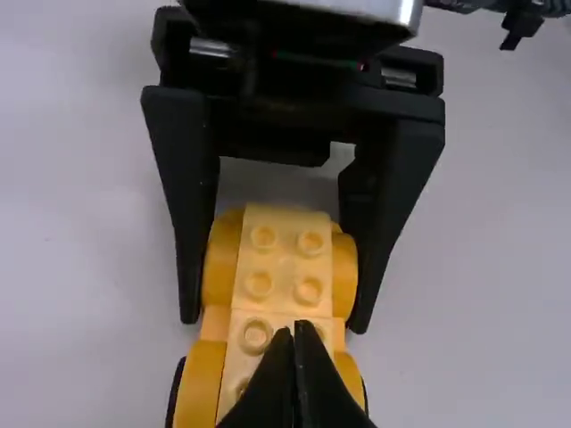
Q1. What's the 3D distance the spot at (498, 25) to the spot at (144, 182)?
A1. 33.6 cm.

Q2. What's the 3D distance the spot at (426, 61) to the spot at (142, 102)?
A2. 9.4 cm.

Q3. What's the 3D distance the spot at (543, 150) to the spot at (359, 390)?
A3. 22.2 cm.

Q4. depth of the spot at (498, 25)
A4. 31.4 cm.

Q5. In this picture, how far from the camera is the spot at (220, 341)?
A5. 10.5 cm.

